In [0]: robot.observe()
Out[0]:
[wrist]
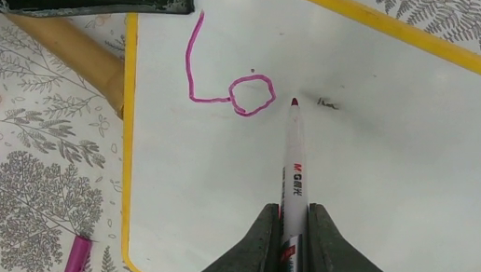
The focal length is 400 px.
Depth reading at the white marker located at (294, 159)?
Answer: The white marker located at (294, 159) sits about 156 millimetres away.
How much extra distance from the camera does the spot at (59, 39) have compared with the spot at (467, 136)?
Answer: 218 millimetres behind.
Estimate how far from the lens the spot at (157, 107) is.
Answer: The spot at (157, 107) sits about 237 millimetres away.
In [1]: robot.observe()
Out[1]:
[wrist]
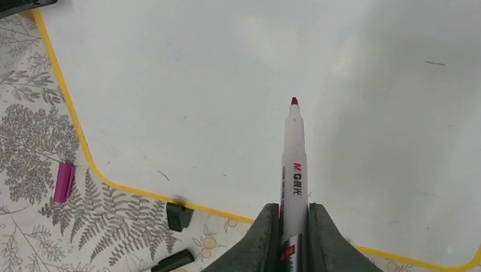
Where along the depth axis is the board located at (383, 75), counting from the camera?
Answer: Estimated at 233 millimetres.
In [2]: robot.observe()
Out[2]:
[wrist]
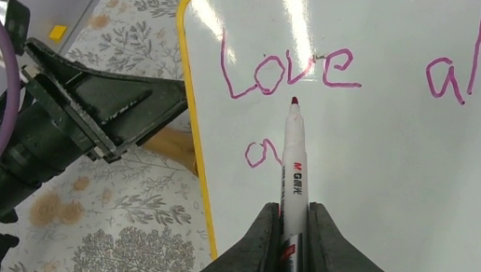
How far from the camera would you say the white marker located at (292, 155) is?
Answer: The camera is 153 millimetres from the white marker located at (292, 155).
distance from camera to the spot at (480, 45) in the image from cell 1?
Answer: Looks like 202 millimetres.
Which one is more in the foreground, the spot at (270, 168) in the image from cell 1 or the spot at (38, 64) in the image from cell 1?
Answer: Pretty sure it's the spot at (270, 168) in the image from cell 1.
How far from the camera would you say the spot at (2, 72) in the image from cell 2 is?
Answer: Estimated at 691 millimetres.
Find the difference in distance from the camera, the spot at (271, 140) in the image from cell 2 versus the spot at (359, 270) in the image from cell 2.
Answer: About 221 millimetres further away.
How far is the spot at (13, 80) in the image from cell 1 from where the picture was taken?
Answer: It's roughly 495 millimetres from the lens.
